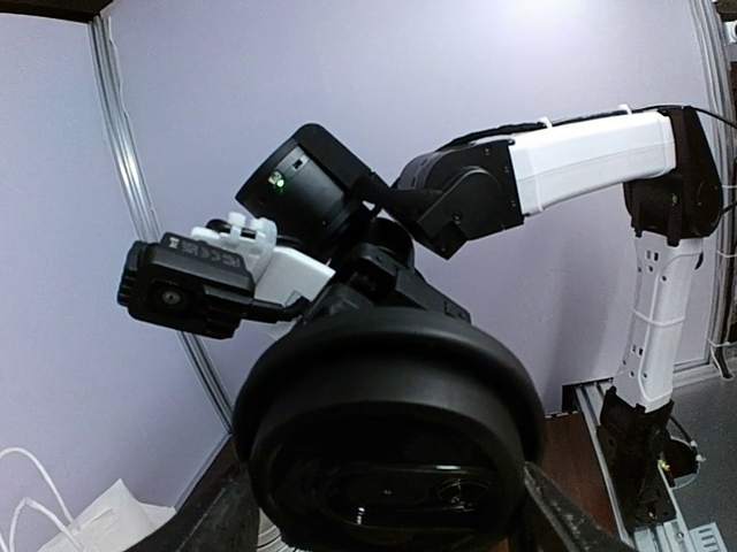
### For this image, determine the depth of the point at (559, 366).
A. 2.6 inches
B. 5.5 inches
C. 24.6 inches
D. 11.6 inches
C

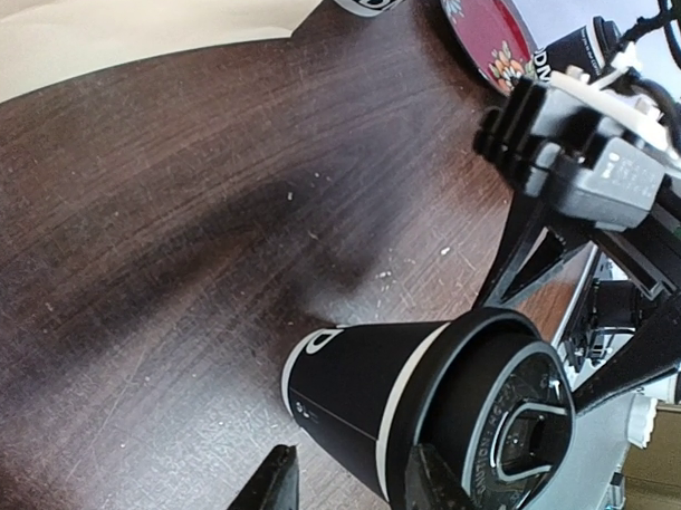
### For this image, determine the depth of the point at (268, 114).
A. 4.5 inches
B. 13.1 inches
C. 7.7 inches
C

